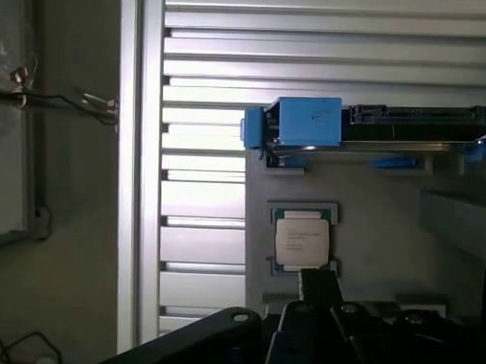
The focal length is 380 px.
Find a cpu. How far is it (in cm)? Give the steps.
Pixel: (302, 241)
Opposite edges: (275, 241), (329, 241)
Apparent size = 329 - 275 = 54 px
True size: about 4.3 cm
Distance from the camera = focal length * true size / apparent size = 380 * 4.3 / 54 = 30.3 cm
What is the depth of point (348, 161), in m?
0.31
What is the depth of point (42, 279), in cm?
116.6
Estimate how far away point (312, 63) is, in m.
0.31
